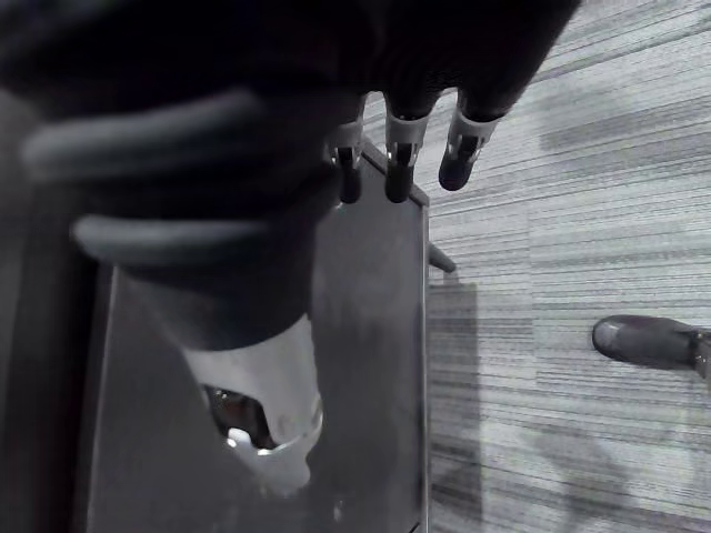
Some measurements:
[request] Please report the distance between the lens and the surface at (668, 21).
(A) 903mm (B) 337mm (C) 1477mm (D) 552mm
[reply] (D) 552mm
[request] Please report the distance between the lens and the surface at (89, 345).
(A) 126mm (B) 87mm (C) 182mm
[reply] (A) 126mm
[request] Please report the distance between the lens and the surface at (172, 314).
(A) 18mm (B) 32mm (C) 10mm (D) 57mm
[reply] (D) 57mm
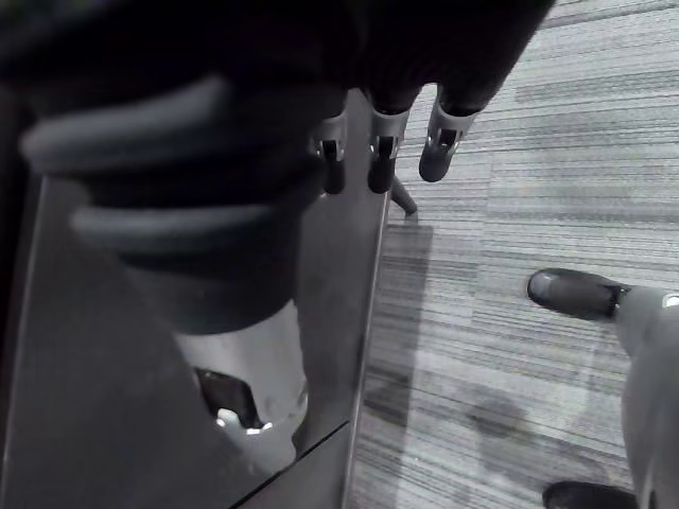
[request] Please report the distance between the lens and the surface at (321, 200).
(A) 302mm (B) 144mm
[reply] (A) 302mm
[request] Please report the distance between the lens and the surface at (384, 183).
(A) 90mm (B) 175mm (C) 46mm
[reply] (B) 175mm
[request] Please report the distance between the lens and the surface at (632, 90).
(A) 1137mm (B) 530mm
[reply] (B) 530mm
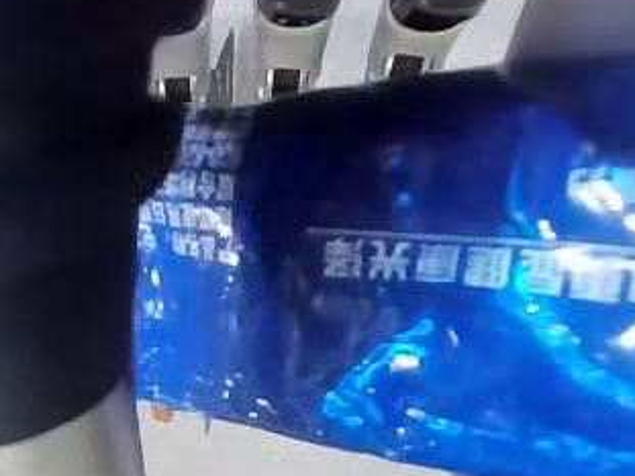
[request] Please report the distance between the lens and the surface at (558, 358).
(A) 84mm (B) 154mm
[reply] (A) 84mm
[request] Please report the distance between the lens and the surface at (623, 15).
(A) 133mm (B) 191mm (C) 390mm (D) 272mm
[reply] (A) 133mm
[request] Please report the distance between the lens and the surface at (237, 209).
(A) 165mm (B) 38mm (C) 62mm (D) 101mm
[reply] (D) 101mm
